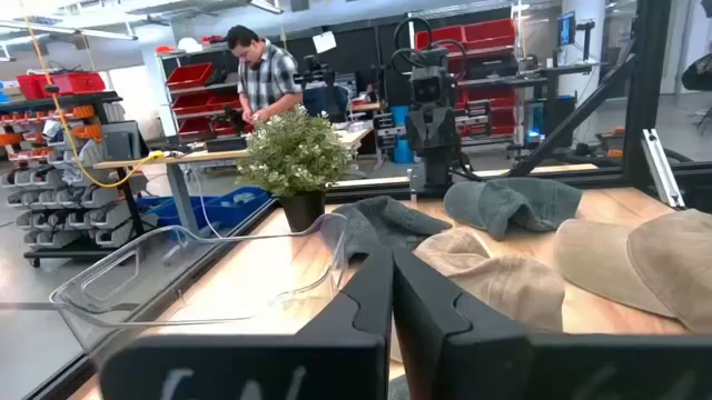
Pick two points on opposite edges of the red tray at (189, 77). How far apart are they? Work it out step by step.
True size ≈ 61.5 cm
Edge pixels: (169, 79), (212, 73)
Apparent size = sqrt((212 - 169)^2 + (79 - 73)^2) = 43 px
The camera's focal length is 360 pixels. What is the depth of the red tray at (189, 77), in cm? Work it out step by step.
Distance from the camera = focal length * true size / apparent size = 360 * 61.5 / 43 = 514.9 cm
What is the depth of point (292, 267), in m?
0.556
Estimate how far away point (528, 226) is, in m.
0.556
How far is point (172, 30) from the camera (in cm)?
520.0
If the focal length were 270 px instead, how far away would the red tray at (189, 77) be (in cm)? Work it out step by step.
Distance from the camera = focal length * true size / apparent size = 270 * 61.5 / 43 = 386.2 cm
